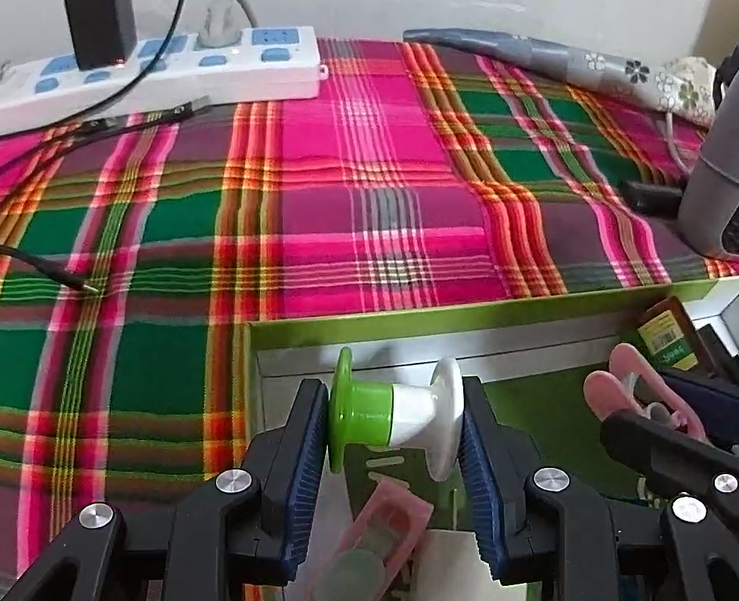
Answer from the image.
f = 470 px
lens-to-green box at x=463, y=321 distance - 153 mm
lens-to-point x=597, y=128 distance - 311 mm
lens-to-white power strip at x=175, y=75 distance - 250 mm
